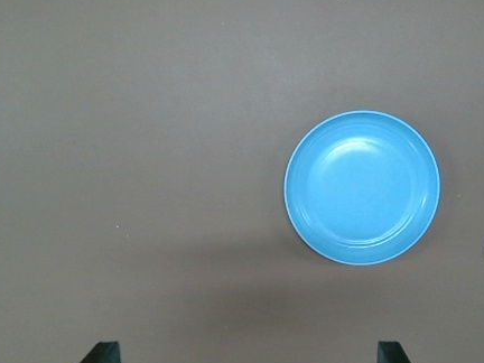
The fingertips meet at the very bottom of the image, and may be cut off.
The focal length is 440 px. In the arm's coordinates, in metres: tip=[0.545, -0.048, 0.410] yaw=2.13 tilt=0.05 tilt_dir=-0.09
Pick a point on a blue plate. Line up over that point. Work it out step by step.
Blue plate: at (362, 185)
Going straight down, the gripper lands at: (280, 193)
Gap right in the picture: about 0.107 m
Gap up in the picture: about 0.010 m
Picture right, in the arm's axes = (cos(yaw), sin(yaw)) = (cos(2.13), sin(2.13)) = (-0.531, 0.848)
Picture up, in the arm's axes = (-sin(yaw), cos(yaw)) = (-0.848, -0.531)
Move = gap right * picture right + gap up * picture up = 0.107 * (-0.531, 0.848) + 0.010 * (-0.848, -0.531) = (-0.065, 0.085) m
Target = tip + move = (0.545, -0.048) + (-0.065, 0.085) = (0.480, 0.037) m
Distance to move = sqrt((-0.065)^2 + 0.085^2) = 0.107 m
Lined up before moving (within 0.02 m)? 0.107 >= 0.02, so no
